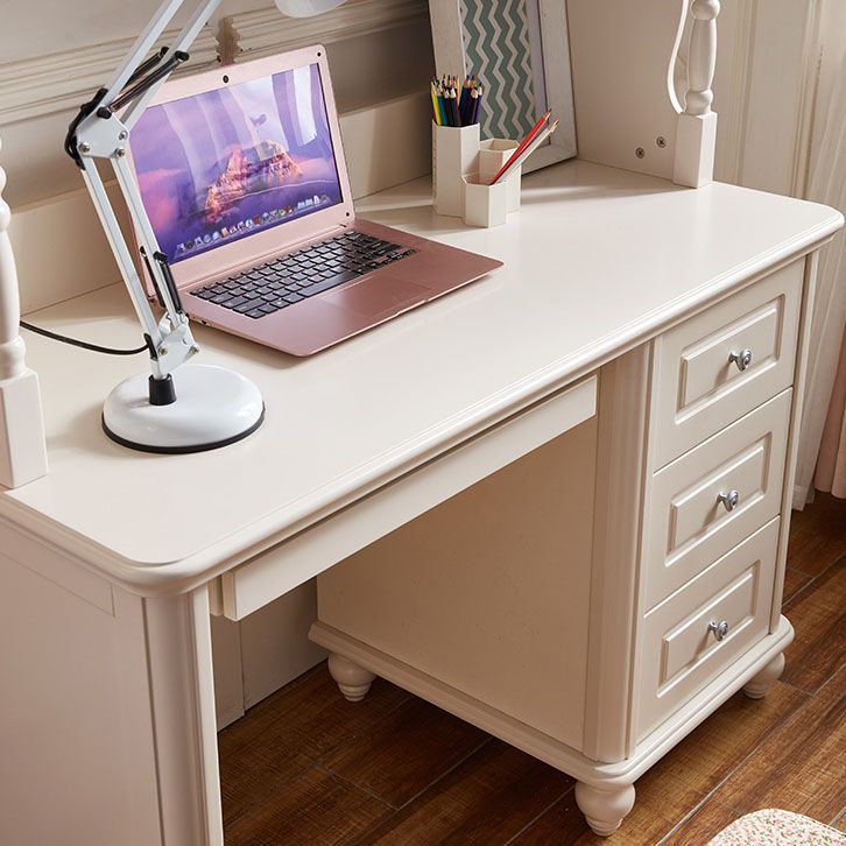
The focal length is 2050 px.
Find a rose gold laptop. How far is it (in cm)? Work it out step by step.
Position in the image: (274, 210)
Endpoints: (159, 94), (382, 322)
Span in pixels = √((382 − 159)² + (322 − 94)²) = 319 px
Physical span ≈ 40.1 cm
Depth = focal length × physical span ÷ span in pixels = 2050 × 40.1 ÷ 319 = 257.7 cm
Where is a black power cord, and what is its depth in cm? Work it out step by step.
Position in the image: (82, 342)
Endpoints: (21, 325), (147, 351)
Span in pixels = √((147 − 21)² + (351 − 325)²) = 129 px
Physical span ≈ 14.6 cm
Depth = focal length × physical span ÷ span in pixels = 2050 × 14.6 ÷ 129 = 232.0 cm
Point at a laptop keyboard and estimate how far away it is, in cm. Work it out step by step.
Position in the image: (302, 274)
Endpoints: (192, 295), (416, 251)
Span in pixels = √((416 − 192)² + (295 − 251)²) = 228 px
Physical span ≈ 28.8 cm
Depth = focal length × physical span ÷ span in pixels = 2050 × 28.8 ÷ 228 = 258.9 cm
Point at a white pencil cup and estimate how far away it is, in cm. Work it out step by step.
Position in the image: (452, 164)
Endpoints: (446, 213), (458, 127)
Span in pixels = √((458 − 446)² + (213 − 127)²) = 87 px
Physical span ≈ 11.9 cm
Depth = focal length × physical span ÷ span in pixels = 2050 × 11.9 ÷ 87 = 280.4 cm
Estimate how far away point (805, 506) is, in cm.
372.3
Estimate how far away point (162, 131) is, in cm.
249.0
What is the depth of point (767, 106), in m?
3.399
